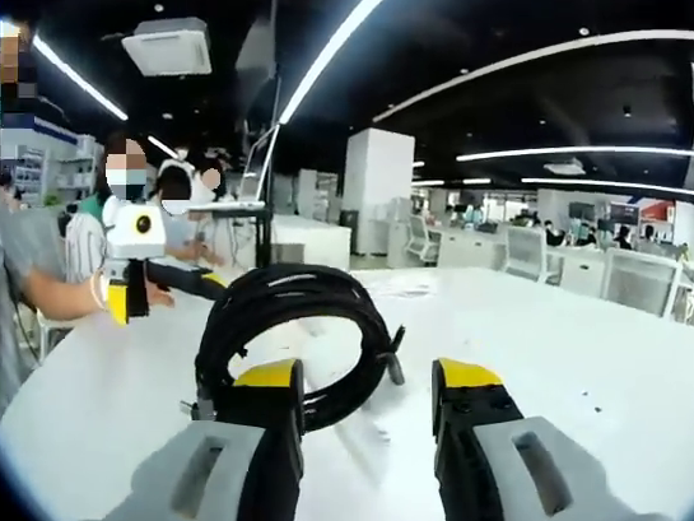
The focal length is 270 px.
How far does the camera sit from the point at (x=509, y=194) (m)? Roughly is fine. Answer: ~4.5 m.
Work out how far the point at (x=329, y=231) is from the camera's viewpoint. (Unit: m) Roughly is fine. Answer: ~2.2 m.
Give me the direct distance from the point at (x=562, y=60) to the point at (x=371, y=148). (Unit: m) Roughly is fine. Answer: ~3.7 m.
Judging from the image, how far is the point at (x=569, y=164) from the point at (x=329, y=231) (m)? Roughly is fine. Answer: ~4.7 m.
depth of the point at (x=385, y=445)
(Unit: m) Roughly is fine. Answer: ~0.2 m.
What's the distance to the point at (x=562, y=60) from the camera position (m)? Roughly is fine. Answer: ~1.4 m.
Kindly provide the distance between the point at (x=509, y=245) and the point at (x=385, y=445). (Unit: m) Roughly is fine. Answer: ~2.4 m.
